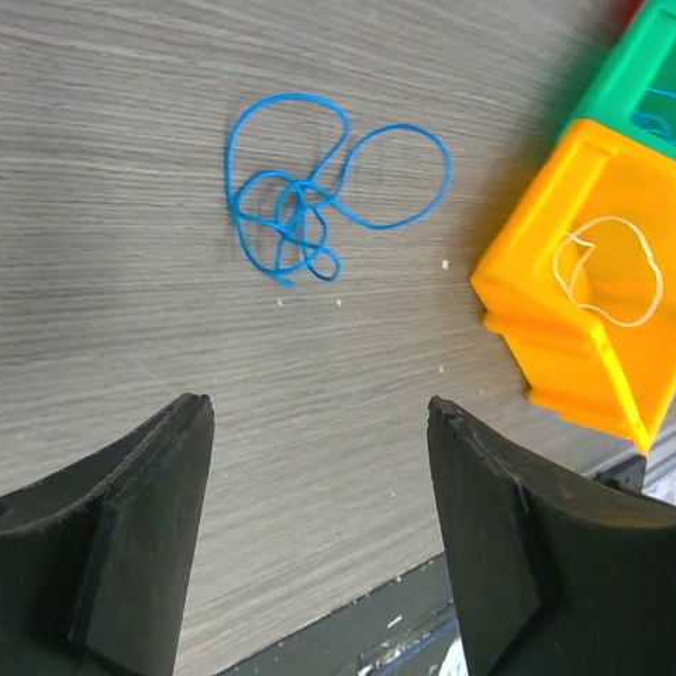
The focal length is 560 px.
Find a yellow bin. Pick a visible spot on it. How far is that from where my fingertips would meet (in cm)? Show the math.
Where the fingertips would meet: at (318, 408), depth ≈ 14.9 cm
Yellow bin: at (606, 221), depth ≈ 35.7 cm
Forward = object depth − fingertip depth = 35.7 − 14.9 = 20.8 cm
Right of the fingertips ≈ 18.2 cm
Down from the fingertips ≈ -9.6 cm
Total distance = √(forward² + right² + down²) = √(20.8² + 18.2² + (-9.6)²) = 29.3 cm
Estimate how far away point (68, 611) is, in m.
0.067
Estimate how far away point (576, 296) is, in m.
0.415
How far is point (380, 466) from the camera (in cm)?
30.6
